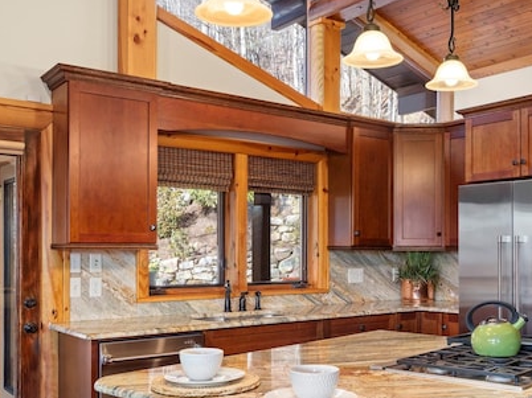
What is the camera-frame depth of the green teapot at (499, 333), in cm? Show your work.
Edge pixels: (465, 321), (526, 321)
Actual size across the view ~ 22.0 cm
Apparent size = 526 - 465 = 61 px
Focal length ~ 620 px
Distance from the camera = focal length * actual size / apparent size = 620 * 22.0 / 61 = 223.6 cm
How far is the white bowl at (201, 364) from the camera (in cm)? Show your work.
Edge pixels: (179, 361), (222, 361)
Actual size across the view ~ 12.9 cm
Apparent size = 222 - 179 = 43 px
Distance from the camera = focal length * actual size / apparent size = 620 * 12.9 / 43 = 186.0 cm
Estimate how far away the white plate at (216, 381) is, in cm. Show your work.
Edge pixels: (164, 380), (245, 374)
Actual size across the view ~ 25.0 cm
Apparent size = sqrt((245 - 164)**2 + (380 - 374)**2) = 81 px
Distance from the camera = focal length * actual size / apparent size = 620 * 25.0 / 81 = 191.4 cm
